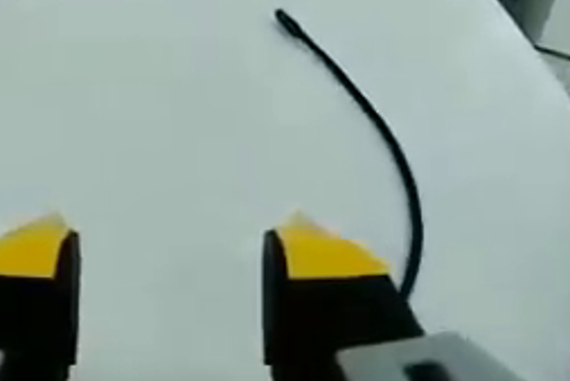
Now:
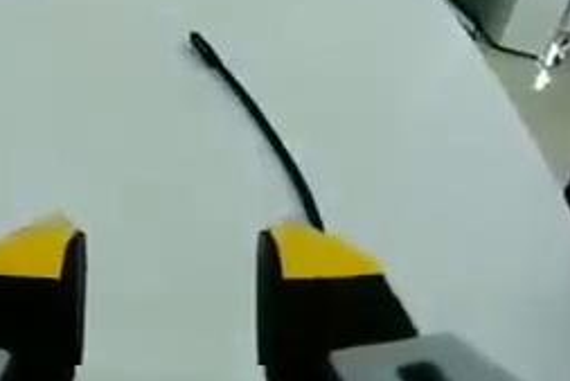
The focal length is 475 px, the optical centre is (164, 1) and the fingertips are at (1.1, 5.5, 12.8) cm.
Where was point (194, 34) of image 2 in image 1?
[279, 12]
